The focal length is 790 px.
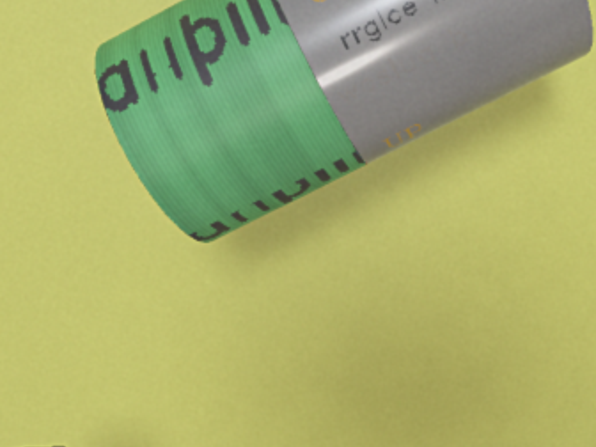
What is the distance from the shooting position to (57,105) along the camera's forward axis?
13.2 centimetres

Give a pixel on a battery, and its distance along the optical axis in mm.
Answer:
[346,43], 96 mm

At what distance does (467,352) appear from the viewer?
0.152 meters

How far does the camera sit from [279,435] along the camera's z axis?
159mm

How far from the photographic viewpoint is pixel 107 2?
125 millimetres

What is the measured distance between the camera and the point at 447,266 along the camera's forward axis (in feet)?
0.476

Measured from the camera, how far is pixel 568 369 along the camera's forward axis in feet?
0.506

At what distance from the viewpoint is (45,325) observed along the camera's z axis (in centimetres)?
14.9
